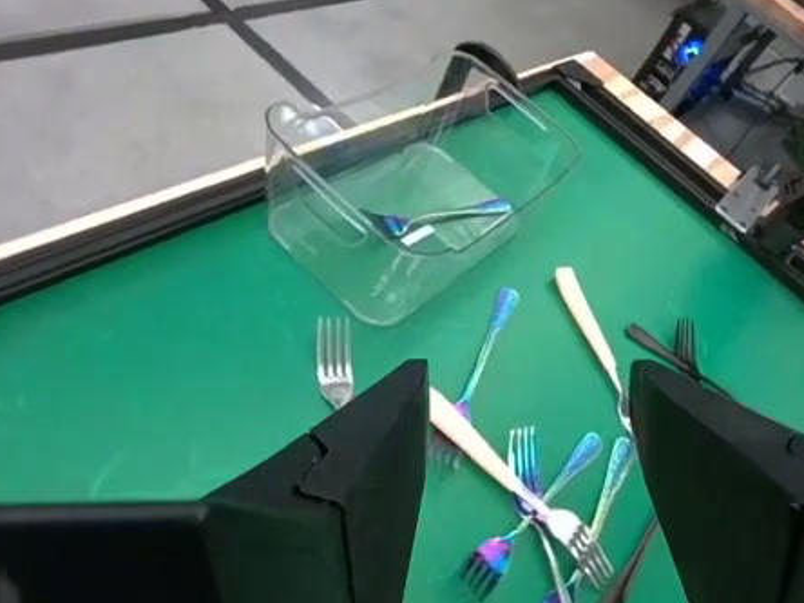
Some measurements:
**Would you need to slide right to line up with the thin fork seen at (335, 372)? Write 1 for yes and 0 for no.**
0

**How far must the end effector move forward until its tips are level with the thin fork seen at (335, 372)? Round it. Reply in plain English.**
To be level with the thin fork seen at (335, 372), the gripper must still advance 28 cm.

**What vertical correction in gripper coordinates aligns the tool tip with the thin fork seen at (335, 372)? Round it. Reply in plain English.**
The TCP, moving up or down in the gripper frame to center on the thin fork seen at (335, 372), needs to go 15 cm down.

